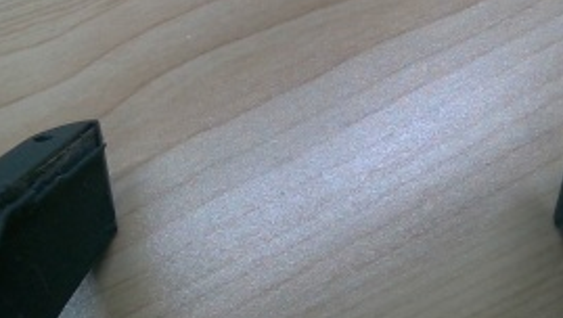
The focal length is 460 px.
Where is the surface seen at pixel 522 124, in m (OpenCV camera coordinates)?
(0.058, -0.008, 0.105)

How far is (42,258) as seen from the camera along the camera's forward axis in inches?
2.57

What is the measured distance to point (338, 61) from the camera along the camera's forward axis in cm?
11.3

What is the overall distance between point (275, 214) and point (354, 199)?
1.8 centimetres

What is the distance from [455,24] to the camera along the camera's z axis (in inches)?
4.56

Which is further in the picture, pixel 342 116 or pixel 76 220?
pixel 342 116

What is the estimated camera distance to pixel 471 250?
0.315 ft

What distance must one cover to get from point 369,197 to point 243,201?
2.8 centimetres

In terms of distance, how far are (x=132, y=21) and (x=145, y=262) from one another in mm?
62

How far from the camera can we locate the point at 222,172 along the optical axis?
0.104 m

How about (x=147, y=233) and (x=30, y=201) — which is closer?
(x=30, y=201)

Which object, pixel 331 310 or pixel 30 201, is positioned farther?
pixel 331 310

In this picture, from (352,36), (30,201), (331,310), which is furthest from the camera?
(352,36)

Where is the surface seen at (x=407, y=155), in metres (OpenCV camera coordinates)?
(0.029, -0.001, 0.104)

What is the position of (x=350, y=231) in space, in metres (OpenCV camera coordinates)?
(0.015, 0.016, 0.098)

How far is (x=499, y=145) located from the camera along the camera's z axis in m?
0.104

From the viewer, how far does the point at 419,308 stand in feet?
0.303

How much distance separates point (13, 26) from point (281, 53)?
0.069 metres

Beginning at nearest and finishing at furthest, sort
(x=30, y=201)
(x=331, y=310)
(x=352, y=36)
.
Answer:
1. (x=30, y=201)
2. (x=331, y=310)
3. (x=352, y=36)

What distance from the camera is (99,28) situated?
0.118m

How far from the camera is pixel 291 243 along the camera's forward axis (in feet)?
0.320

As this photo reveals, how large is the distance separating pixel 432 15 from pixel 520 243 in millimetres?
61
